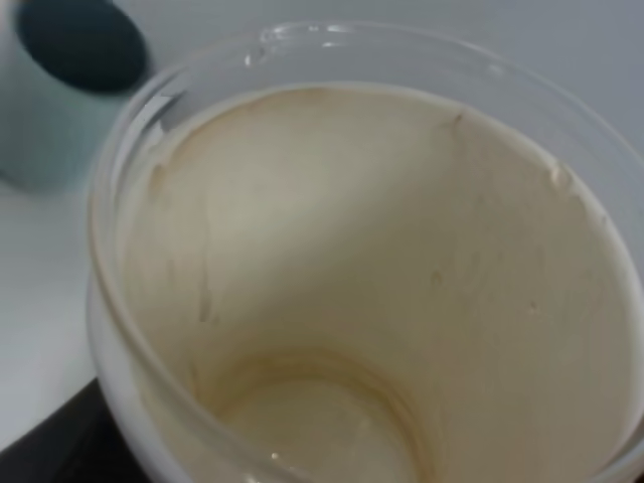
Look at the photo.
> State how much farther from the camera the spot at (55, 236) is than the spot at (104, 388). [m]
0.280 m farther.
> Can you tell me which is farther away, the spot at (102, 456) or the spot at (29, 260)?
The more distant is the spot at (29, 260).
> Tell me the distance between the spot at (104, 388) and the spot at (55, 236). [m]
0.309 m
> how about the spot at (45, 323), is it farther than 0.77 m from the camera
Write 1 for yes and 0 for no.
0
